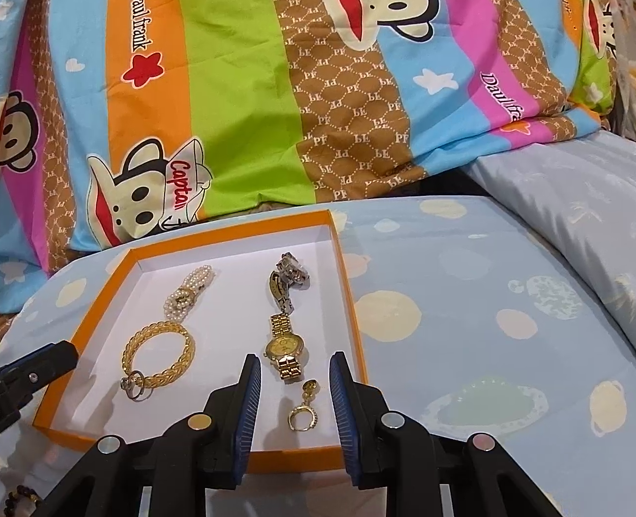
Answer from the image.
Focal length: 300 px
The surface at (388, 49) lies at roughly 0.371 m from the camera.
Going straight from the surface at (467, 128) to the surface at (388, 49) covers 0.166 m.
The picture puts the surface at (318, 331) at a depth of 0.192 m.
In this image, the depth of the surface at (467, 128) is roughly 0.348 m.
